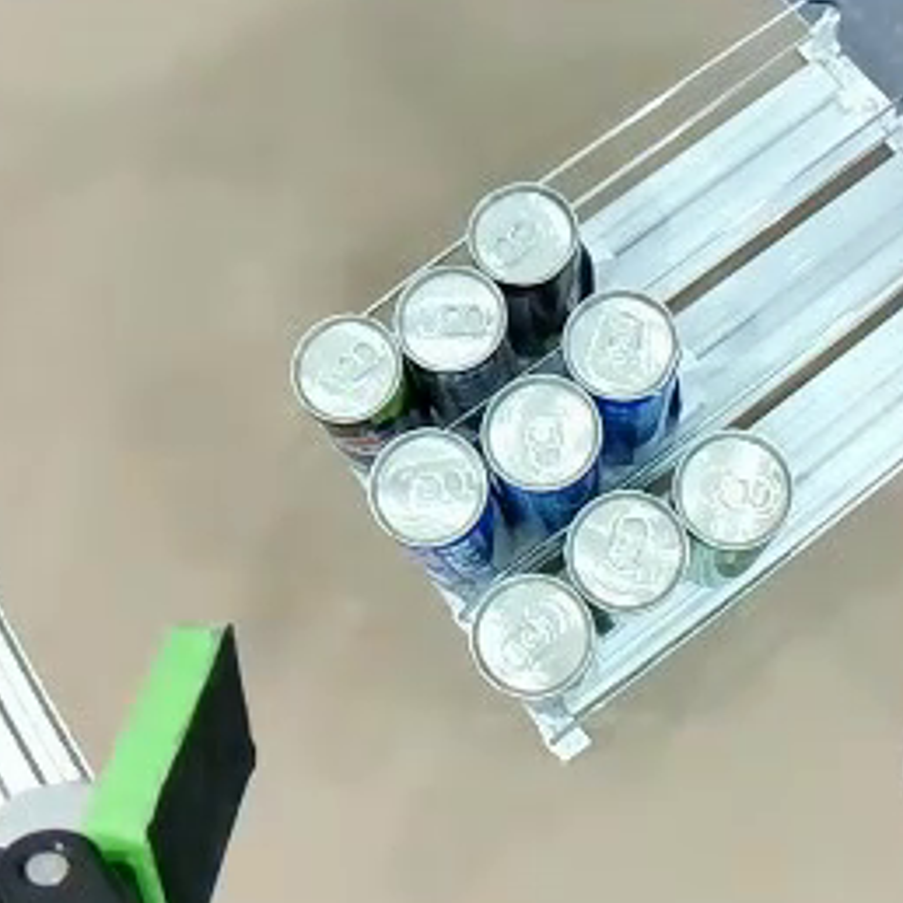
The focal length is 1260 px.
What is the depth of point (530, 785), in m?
0.619
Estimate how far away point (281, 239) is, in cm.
72.5
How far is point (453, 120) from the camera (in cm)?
74.4
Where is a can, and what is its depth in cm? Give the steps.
Position in the image: (544, 425)
Edge pixels: (490, 471), (600, 435)
Apparent size = sqrt((600 - 490)**2 + (471 - 435)**2) = 116 px
Actual size ~ 4.9 cm
Depth = focal length * actual size / apparent size = 1260 * 4.9 / 116 = 53.2 cm
